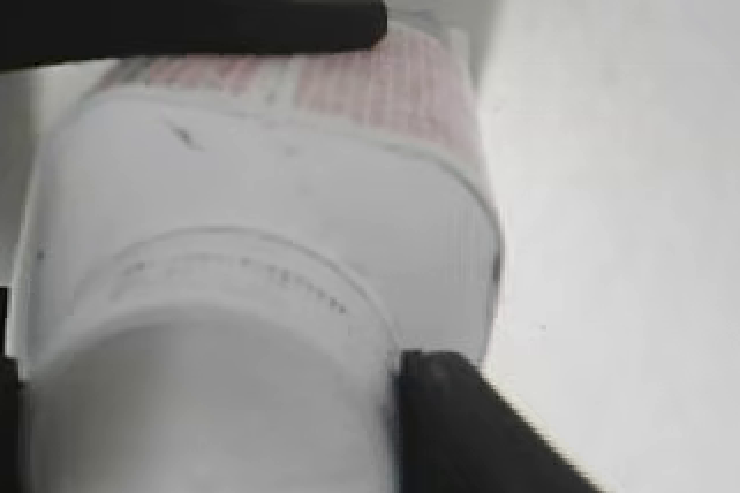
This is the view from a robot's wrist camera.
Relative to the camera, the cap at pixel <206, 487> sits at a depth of 0.11 m.
